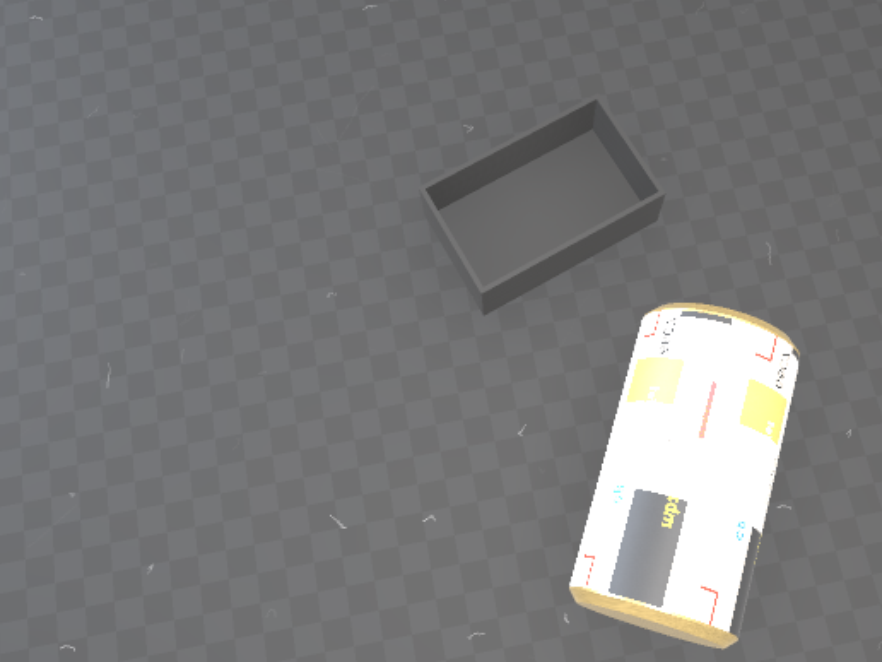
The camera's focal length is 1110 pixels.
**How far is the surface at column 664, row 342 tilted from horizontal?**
45 degrees.

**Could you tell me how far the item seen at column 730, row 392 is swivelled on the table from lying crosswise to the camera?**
72 degrees.

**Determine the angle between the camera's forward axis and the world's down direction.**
16 degrees.

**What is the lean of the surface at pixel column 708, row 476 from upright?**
82 degrees.

